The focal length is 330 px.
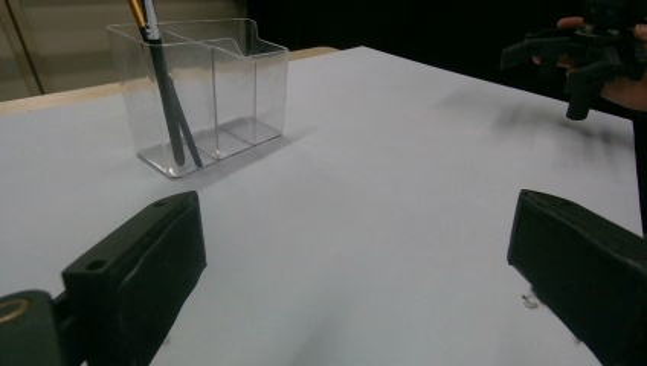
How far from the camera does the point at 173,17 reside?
1535mm

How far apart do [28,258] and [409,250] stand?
9.01 inches

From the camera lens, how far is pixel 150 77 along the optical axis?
0.710 ft

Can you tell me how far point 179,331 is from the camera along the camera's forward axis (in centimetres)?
16.1

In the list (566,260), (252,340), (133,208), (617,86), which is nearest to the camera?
(566,260)

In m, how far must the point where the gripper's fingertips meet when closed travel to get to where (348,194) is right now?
0.160

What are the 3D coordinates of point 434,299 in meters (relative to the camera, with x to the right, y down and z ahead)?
(0.065, 0.069, 0.196)

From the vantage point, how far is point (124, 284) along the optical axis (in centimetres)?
5.9

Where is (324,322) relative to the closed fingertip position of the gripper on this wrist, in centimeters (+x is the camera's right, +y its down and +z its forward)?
(-0.9, 6.7, 6.2)

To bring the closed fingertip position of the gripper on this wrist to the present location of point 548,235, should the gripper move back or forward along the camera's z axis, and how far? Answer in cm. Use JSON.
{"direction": "back", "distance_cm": 3.5}

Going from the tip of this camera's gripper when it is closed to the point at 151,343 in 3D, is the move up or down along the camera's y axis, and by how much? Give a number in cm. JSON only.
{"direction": "down", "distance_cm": 2.5}

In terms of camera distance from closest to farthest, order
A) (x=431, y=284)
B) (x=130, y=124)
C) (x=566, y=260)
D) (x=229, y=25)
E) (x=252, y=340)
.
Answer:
(x=566, y=260)
(x=252, y=340)
(x=431, y=284)
(x=130, y=124)
(x=229, y=25)

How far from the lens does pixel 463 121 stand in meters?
0.436

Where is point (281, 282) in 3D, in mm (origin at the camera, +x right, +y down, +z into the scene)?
(-25, 58, 192)

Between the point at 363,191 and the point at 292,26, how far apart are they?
1.471m

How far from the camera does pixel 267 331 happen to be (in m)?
0.167

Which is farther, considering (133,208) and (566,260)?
(133,208)

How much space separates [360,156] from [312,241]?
0.130 meters

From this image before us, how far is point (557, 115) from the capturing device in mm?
495

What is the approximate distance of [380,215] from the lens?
0.254 meters

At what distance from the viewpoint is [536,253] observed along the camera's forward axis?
8.2 centimetres

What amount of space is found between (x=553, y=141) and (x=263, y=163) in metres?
0.366

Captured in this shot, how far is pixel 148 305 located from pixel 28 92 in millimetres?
1574

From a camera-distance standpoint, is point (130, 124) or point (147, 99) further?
point (130, 124)

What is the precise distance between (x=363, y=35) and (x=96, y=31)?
42.15 inches

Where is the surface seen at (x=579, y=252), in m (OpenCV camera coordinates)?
(0.055, 0.015, 0.070)

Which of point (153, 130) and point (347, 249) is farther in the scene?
point (153, 130)
